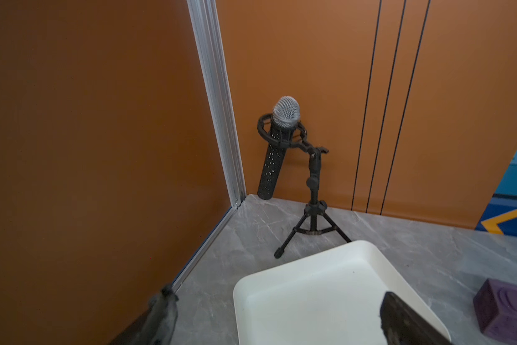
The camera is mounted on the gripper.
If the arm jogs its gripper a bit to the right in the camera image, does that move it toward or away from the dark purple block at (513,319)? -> toward
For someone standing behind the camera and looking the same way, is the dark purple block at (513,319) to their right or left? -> right
